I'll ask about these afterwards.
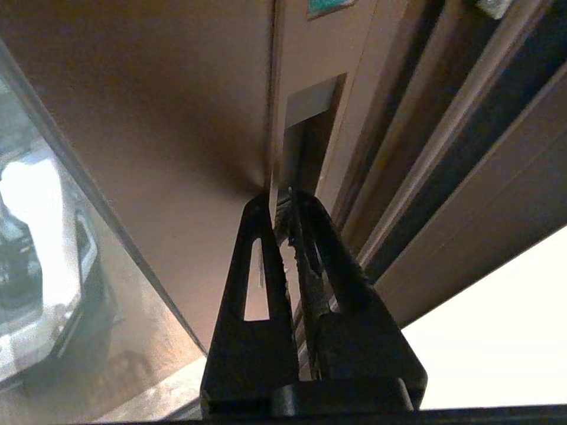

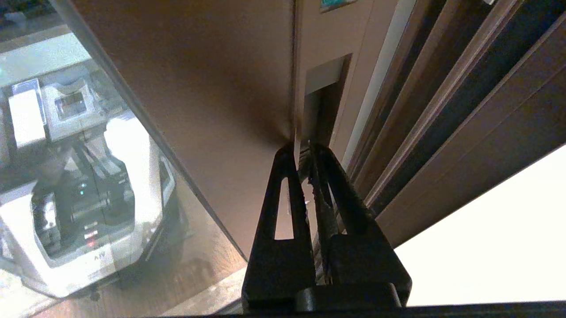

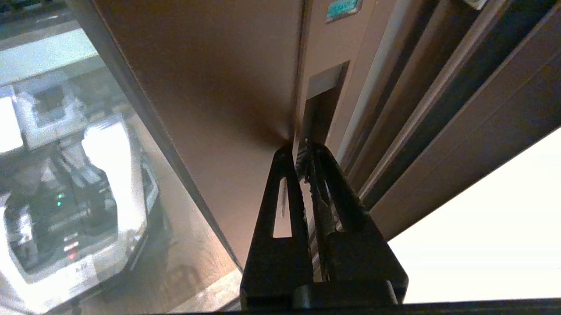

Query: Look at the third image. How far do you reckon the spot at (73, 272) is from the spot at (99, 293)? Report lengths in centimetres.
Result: 12.6
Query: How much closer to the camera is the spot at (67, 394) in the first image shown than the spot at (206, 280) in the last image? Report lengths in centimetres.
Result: 16.4
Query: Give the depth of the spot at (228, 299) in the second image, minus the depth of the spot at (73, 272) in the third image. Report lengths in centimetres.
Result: 24.4
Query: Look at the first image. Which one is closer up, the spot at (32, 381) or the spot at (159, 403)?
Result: spot at (32, 381)
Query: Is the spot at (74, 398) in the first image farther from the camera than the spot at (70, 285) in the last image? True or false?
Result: true
